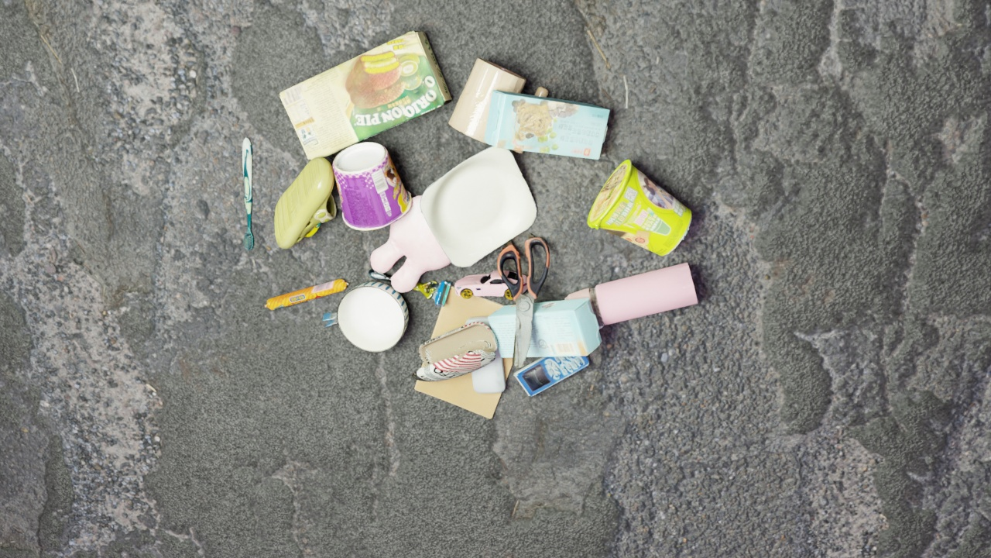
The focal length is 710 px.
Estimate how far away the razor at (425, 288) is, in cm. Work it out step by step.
Edge pixels: (368, 275), (451, 287)
Physical span parallel to the image plane ≈ 14.0 cm
Span in pixels = √((451 - 368)² + (287 - 275)²) = 84 px
Distance = focal length · physical span / span in pixels = 710 · 14.0 / 84 = 118.3 cm
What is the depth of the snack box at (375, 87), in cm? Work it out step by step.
Edge pixels: (293, 127), (437, 62)
Physical span parallel to the image plane ≈ 24.1 cm
Span in pixels = √((437 - 293)² + (127 - 62)²) = 158 px
Distance = focal length · physical span / span in pixels = 710 · 24.1 / 158 = 108.3 cm
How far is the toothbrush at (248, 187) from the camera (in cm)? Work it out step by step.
Edge pixels: (247, 137), (248, 250)
Physical span parallel to the image plane ≈ 18.8 cm
Span in pixels = √((248 - 247)² + (250 - 137)²) = 113 px
Distance = focal length · physical span / span in pixels = 710 · 18.8 / 113 = 118.1 cm
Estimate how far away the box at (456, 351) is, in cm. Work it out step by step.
Edge pixels: (415, 371), (496, 339)
Physical span parallel to the image plane ≈ 14.2 cm
Span in pixels = √((496 - 415)² + (371 - 339)²) = 87 px
Distance = focal length · physical span / span in pixels = 710 · 14.2 / 87 = 115.9 cm
